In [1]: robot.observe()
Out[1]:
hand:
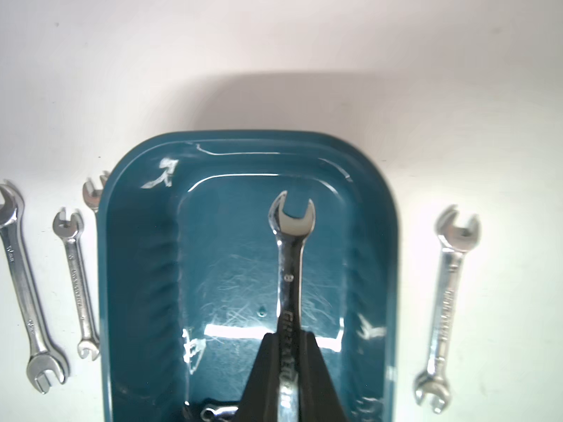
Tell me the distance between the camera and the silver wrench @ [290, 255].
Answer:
~8.8 centimetres
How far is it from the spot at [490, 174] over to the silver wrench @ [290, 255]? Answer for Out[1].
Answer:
~18.1 centimetres
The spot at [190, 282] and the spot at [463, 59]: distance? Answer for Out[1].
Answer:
~26.5 centimetres
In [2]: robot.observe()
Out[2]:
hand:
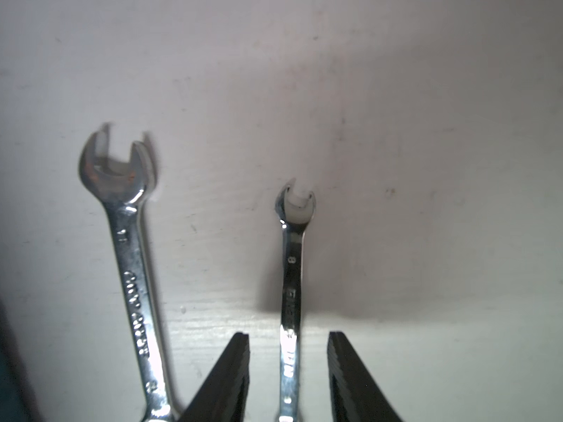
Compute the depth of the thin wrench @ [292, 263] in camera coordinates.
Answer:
~10.2 centimetres
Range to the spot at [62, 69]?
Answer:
~9.5 centimetres
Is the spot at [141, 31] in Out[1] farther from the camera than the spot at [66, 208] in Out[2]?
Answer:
Yes
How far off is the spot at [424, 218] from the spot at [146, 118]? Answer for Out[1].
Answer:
~23.3 centimetres
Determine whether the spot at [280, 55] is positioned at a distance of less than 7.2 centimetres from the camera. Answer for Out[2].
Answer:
No
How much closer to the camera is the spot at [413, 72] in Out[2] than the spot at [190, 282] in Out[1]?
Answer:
11.0 centimetres
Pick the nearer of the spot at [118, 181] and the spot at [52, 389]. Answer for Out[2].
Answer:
The spot at [118, 181]
